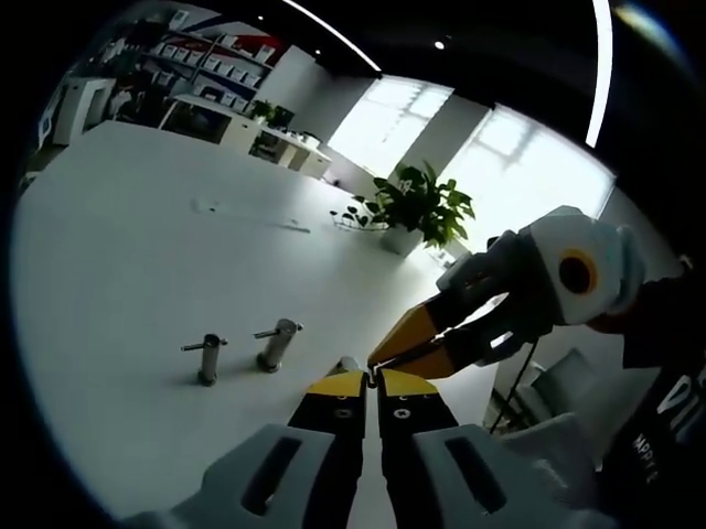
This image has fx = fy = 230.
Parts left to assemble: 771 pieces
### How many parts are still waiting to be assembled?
There are 771 pieces left to assemble.

### What's the z-distance of the spot at pixel (306, 338) from the camera? [centimeters] Round it.
29 cm.

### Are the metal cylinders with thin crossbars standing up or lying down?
Standing upright

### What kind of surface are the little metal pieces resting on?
A smooth white tabletop

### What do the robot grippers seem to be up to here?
Two grippers seem to be working together on a small part held at their tips.

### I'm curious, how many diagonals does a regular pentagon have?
Five diagonals

### Tell me the distance from the viewpoint to the spot at pixel (328, 135). [centimeters] Round it.
400 cm.

### Given the spot at (277, 345) and the plant at (419, 211), return the one farther from the camera.
The plant.

